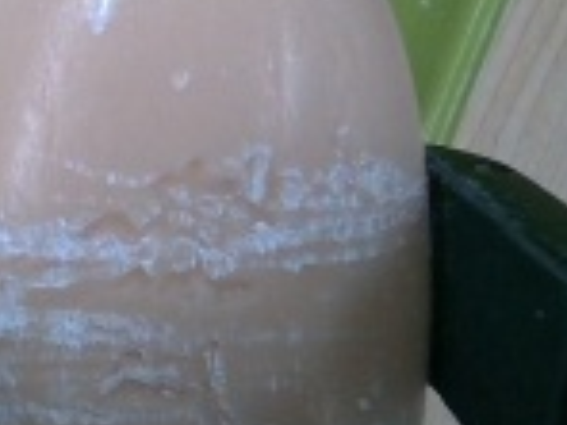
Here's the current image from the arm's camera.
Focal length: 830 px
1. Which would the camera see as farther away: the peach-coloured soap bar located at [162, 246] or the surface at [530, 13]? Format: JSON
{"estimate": "surface at [530, 13]"}
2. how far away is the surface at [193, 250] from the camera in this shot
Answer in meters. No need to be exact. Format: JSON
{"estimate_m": 0.07}
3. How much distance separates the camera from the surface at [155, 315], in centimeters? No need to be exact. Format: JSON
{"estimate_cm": 7}
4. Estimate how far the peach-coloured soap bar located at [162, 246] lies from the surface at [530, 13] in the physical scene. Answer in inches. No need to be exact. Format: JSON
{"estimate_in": 6}
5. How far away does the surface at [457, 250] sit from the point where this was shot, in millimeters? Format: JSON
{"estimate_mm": 87}
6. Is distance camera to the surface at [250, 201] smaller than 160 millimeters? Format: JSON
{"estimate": true}
